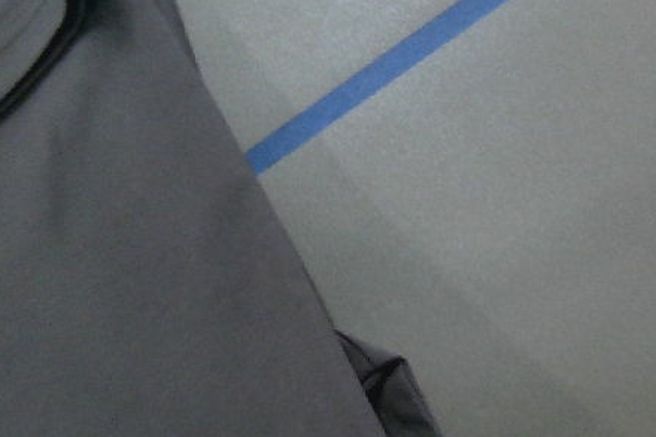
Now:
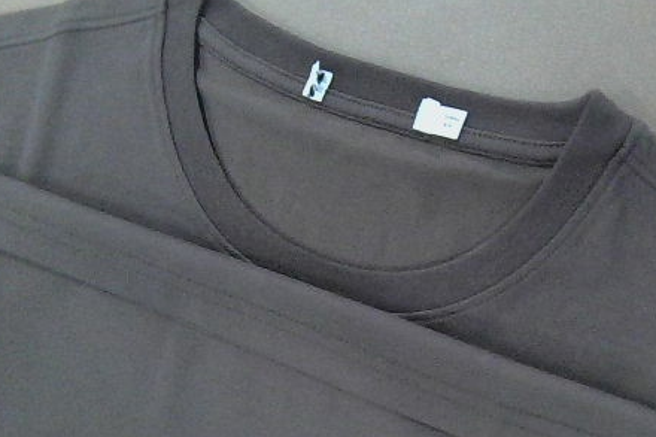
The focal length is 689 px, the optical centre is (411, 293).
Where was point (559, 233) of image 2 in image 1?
out of view
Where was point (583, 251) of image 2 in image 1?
out of view
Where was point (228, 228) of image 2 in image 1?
out of view
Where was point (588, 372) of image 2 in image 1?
out of view
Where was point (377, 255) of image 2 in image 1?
out of view
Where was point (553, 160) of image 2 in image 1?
out of view
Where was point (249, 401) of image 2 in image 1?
out of view
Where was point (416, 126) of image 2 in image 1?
out of view
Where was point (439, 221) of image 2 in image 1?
out of view
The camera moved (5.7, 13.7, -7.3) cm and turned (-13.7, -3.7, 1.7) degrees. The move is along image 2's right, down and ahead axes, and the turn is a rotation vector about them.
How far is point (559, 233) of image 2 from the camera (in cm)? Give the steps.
In image 1: out of view, so can't triangulate
Estimated depth ≈ 26.8 cm
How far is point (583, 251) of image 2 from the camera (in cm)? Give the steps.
In image 1: out of view, so can't triangulate
Estimated depth ≈ 26.7 cm
